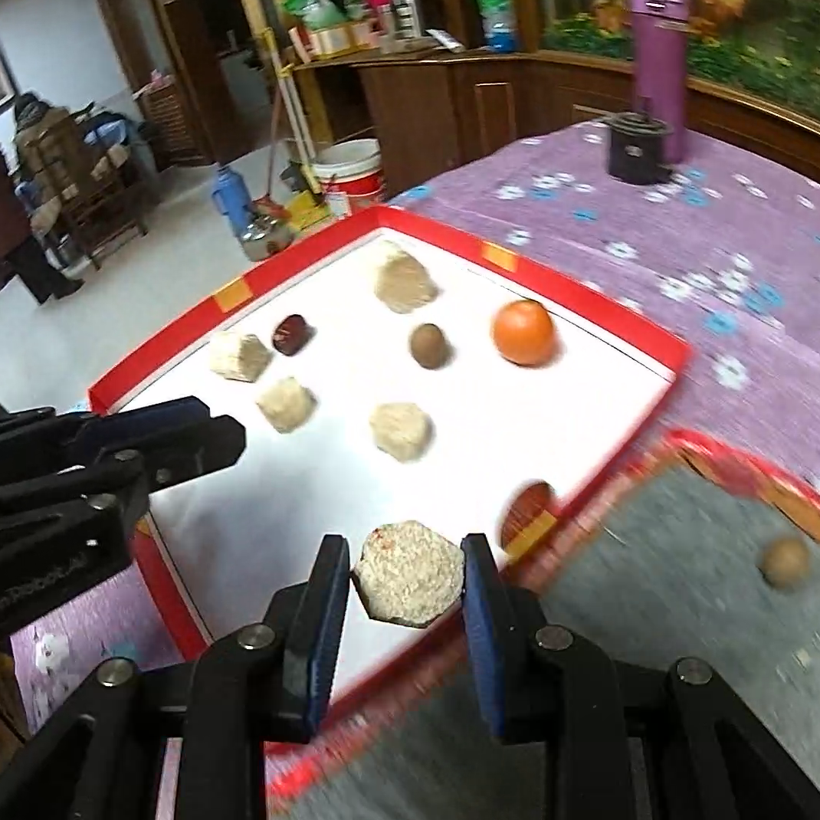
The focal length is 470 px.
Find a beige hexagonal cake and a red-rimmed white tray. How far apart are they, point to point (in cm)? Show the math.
Beige hexagonal cake: at (408, 572), depth ≈ 10.9 cm
Red-rimmed white tray: at (606, 314), depth ≈ 23.5 cm
Offset in the image plane ≈ 14.7 cm
Depth offset = 23.5 − 10.9 = 12.6 cm
Distance = √(offset in the image plane² + depth offset²) = √(14.7² + 12.6²) = 19.4 cm
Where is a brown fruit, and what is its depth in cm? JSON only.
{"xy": [784, 561], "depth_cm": 13.5}
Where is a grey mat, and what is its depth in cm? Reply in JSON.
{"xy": [687, 578], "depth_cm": 15.7}
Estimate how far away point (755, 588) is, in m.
0.146
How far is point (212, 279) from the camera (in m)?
1.883
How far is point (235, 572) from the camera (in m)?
0.198
